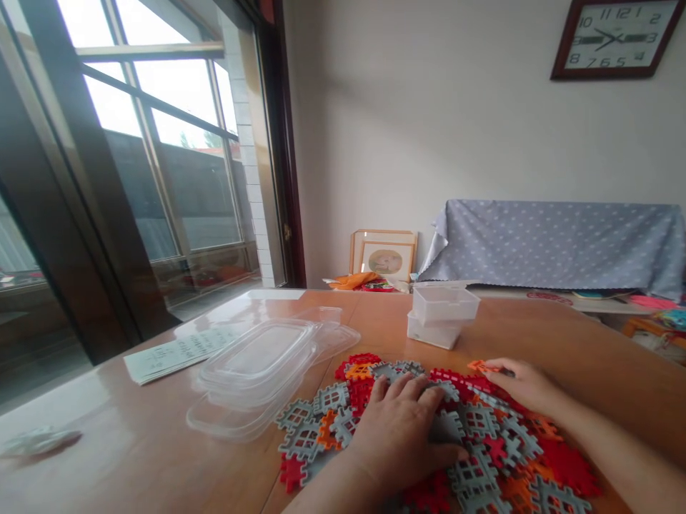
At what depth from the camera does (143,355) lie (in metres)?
0.58

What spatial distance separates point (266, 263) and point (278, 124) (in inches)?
43.39

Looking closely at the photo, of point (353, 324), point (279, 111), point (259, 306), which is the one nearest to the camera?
point (353, 324)

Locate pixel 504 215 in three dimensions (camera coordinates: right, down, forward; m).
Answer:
(0.950, -0.333, 1.210)

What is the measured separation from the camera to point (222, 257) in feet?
6.83

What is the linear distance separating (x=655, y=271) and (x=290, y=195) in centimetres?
244.8

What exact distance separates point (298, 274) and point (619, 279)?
7.070 ft

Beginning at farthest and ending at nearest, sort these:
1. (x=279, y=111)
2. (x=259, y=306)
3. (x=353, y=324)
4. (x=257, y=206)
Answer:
(x=257, y=206) → (x=279, y=111) → (x=259, y=306) → (x=353, y=324)

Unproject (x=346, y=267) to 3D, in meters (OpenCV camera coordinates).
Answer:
(0.045, 0.127, 2.105)

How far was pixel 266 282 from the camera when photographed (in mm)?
1823

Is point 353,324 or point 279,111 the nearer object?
point 353,324

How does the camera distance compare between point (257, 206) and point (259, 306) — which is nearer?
point (259, 306)

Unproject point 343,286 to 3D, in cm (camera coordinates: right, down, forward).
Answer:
(0.9, 26.5, 155.8)

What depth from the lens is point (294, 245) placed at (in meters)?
1.62

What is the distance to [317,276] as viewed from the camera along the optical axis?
196.7 cm

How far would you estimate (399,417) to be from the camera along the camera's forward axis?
254 millimetres

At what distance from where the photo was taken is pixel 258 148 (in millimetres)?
1415

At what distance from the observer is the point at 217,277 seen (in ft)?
6.16

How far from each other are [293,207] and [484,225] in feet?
3.95

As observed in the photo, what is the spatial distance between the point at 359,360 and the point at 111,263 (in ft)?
2.57

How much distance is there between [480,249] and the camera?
4.282 feet

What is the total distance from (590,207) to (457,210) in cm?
78.4
